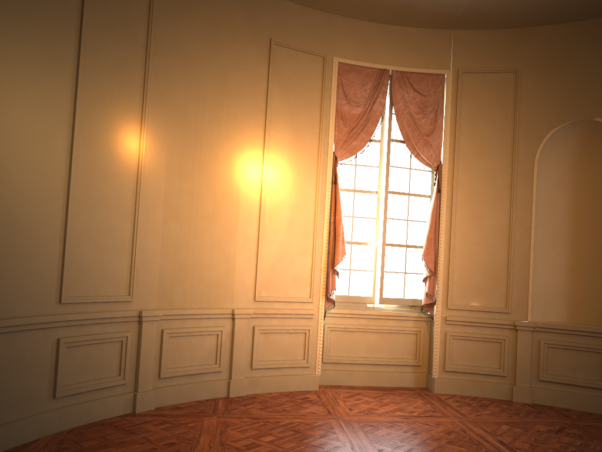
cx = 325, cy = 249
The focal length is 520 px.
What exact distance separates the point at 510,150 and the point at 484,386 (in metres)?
2.71

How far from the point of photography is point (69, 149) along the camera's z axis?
396cm

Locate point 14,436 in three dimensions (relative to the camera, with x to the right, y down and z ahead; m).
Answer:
(-2.13, 1.27, 3.57)

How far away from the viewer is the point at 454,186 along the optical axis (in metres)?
6.07

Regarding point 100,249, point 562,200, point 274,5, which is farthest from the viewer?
point 562,200

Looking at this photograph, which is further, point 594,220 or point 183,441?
point 594,220

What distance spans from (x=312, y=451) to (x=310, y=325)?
6.78 feet

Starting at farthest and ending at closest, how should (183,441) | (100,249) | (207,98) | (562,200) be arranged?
(562,200), (207,98), (100,249), (183,441)

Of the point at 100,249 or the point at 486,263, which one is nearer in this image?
the point at 100,249

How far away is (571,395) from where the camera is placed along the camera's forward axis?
220 inches

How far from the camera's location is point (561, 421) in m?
5.05

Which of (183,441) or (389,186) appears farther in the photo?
(389,186)

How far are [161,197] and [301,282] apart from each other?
1.80 meters

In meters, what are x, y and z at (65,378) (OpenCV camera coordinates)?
(-2.00, 0.99, 4.01)

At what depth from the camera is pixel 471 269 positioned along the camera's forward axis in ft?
19.8

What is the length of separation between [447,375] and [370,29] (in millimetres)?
4115

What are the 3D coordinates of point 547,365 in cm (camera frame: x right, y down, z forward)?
(245, 127, 573)

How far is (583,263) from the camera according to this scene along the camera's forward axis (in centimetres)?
604

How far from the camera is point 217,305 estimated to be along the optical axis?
17.2ft

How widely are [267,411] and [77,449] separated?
1.69 meters

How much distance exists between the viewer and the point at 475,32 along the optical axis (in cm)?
614

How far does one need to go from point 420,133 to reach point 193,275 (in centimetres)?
310

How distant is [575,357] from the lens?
5.61 m
